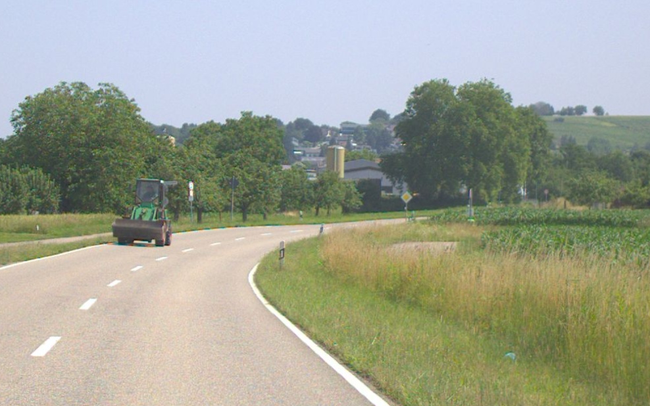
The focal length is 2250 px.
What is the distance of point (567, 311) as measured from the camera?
77.4 ft

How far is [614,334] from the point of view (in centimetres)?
2112

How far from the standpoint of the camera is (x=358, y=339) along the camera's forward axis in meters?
26.3

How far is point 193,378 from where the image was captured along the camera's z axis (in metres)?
21.1

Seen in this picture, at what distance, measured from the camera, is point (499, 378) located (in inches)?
804

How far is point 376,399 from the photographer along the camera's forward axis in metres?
19.3

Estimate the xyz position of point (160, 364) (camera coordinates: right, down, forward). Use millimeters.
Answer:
(-1689, 1658, 23142)

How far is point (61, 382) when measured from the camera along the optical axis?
66.9ft

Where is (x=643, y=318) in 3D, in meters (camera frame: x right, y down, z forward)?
(2.87, 1.04, 20.48)

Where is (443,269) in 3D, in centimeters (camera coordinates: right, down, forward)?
(192, 107, 3676)

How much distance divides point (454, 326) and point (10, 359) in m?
7.02

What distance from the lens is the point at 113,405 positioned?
18241mm

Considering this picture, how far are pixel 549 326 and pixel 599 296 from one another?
1.94 m

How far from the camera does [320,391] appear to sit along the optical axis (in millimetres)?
20043
